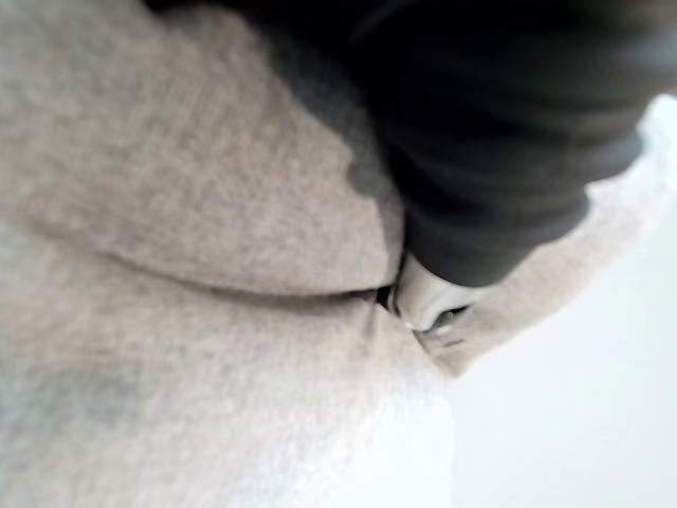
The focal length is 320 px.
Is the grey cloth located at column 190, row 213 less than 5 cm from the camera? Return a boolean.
false
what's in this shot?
A blurry close-up of a black ribbed part with a pale tip touching creased greyish fabric, over a white background.
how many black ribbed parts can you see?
just one
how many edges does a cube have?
A cube has 12 edges.
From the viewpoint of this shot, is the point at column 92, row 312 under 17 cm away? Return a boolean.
true
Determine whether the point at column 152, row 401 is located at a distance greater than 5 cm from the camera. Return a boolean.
true
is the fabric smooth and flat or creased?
creased
